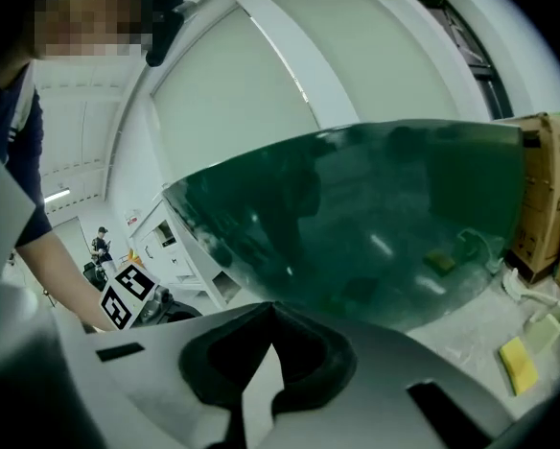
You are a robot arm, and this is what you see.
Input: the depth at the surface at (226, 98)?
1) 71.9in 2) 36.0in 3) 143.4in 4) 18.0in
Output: 2
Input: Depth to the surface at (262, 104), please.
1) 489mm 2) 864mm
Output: 2
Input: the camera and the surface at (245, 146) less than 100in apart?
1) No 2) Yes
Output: 2
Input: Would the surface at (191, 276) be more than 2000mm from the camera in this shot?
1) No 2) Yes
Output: 1
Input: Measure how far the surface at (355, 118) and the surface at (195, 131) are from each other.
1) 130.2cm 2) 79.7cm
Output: 1
